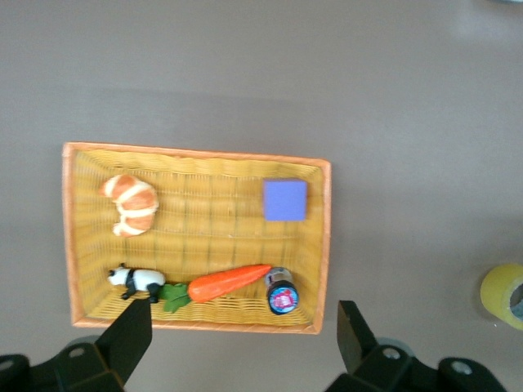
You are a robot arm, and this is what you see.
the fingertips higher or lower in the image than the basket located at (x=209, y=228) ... Lower.
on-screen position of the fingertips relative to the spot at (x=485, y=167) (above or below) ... Below.
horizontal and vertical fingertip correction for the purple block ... Right 40mm and up 43mm.
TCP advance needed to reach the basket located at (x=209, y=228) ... 377mm.
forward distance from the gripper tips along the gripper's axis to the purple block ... 323mm.
